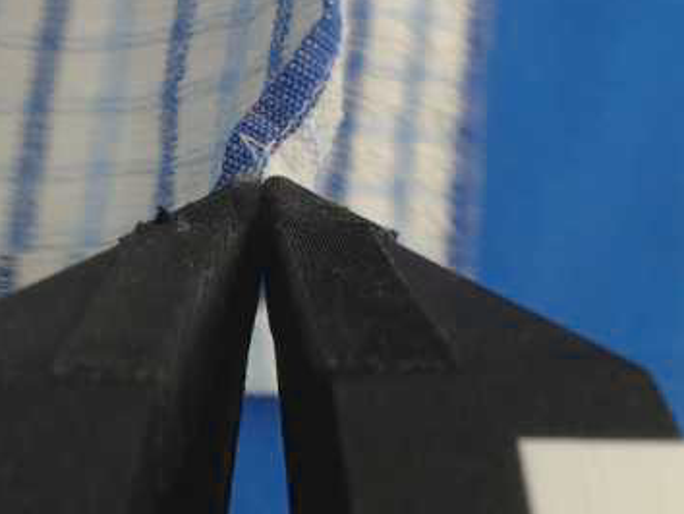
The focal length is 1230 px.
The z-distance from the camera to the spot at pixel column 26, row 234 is twenty-three centimetres.
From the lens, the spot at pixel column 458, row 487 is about nine centimetres away.
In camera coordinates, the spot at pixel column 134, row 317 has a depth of eleven centimetres.
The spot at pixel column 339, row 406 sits nine centimetres from the camera.
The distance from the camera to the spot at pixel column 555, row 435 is nine centimetres.
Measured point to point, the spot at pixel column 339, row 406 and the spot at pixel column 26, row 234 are fifteen centimetres apart.
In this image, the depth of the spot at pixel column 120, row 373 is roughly nine centimetres.
